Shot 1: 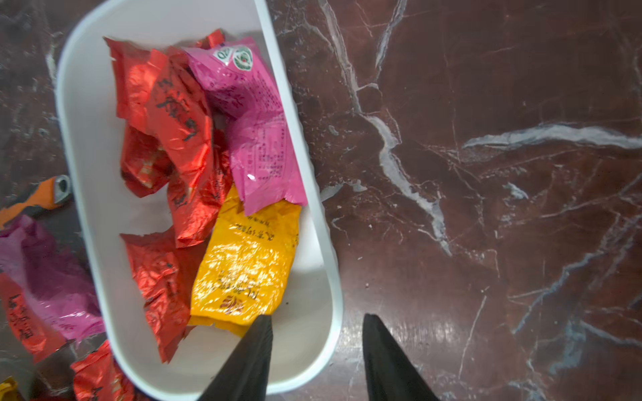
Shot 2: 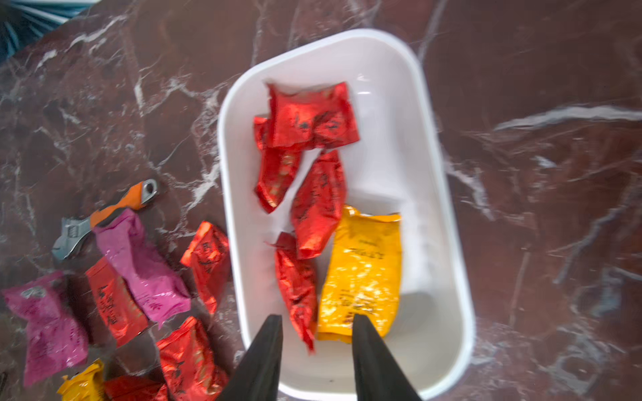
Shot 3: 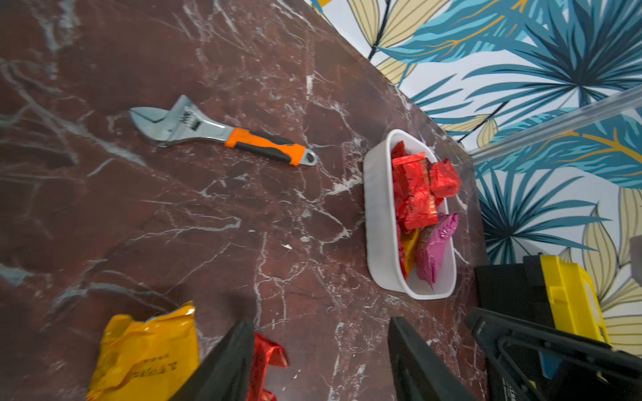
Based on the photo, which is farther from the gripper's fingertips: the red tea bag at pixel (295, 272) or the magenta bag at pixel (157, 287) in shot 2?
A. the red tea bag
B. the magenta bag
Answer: B
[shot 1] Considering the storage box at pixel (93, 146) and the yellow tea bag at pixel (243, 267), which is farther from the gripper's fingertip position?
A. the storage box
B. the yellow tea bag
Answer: A
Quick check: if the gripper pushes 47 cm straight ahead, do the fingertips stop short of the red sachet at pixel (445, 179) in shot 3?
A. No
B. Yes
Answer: A
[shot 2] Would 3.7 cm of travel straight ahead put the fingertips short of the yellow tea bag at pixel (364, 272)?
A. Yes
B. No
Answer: A
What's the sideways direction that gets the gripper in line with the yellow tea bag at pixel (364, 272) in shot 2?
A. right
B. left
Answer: A
